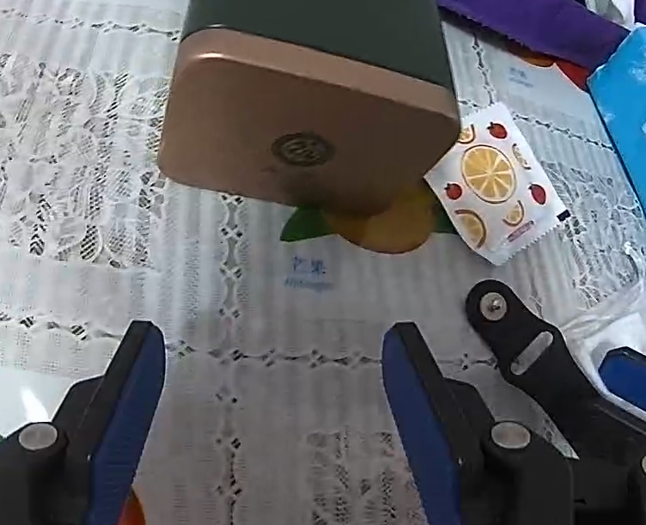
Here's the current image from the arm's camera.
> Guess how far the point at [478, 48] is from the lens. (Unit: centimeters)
Estimated at 25.3 cm.
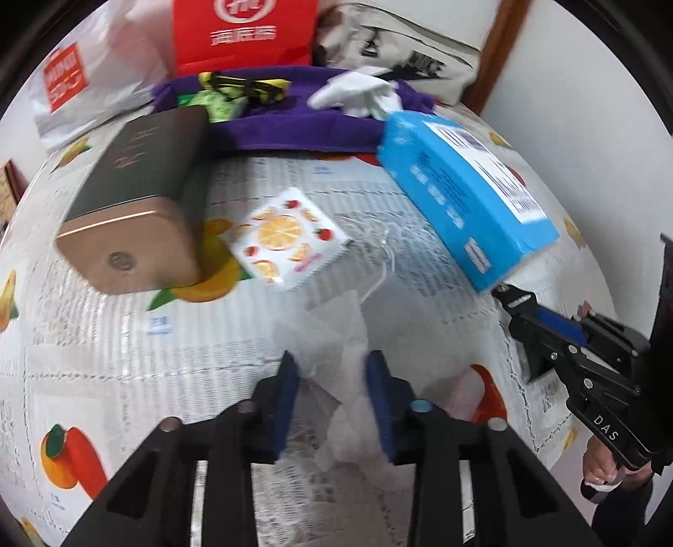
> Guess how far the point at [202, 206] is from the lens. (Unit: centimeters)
Estimated at 14.4 cm.
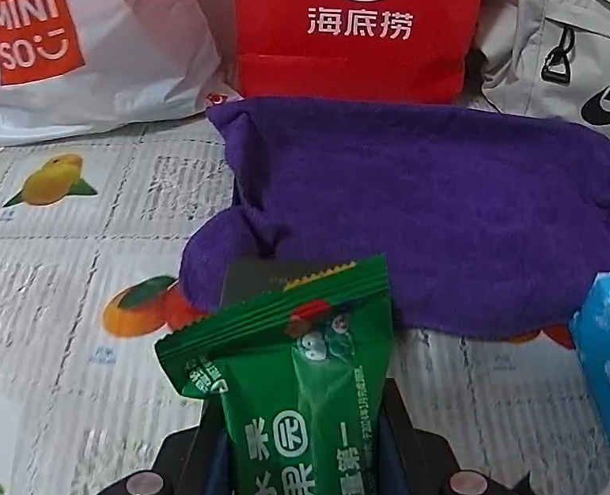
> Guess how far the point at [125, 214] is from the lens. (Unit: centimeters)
Estimated at 35.2 cm.
